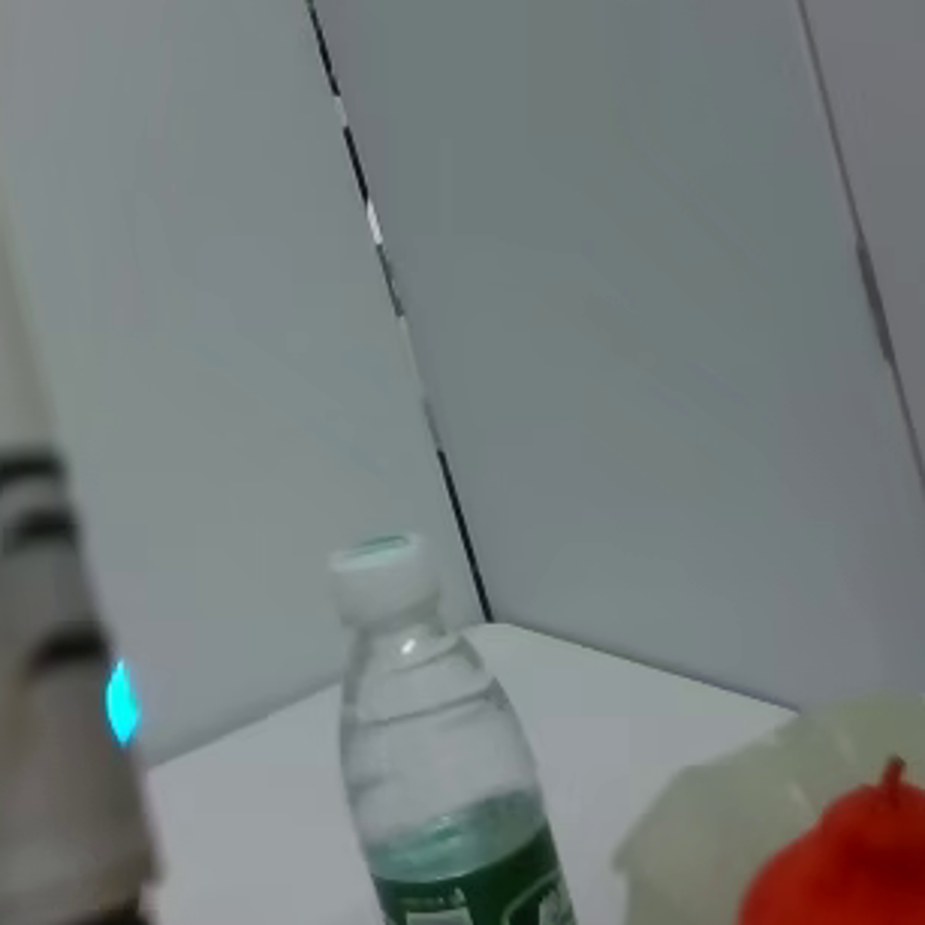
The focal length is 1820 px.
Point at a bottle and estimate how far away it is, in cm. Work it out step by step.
Position in the image: (438, 766)
Edges: (350, 806), (530, 757)
Size in the image = √((530 - 350)² + (806 - 757)²) = 187 px
Actual size ≈ 5.9 cm
Distance = focal length × actual size / size in the image = 1820 × 5.9 / 187 = 57.4 cm
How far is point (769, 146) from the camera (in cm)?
71.1
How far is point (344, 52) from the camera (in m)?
1.01
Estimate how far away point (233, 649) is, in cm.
100.6
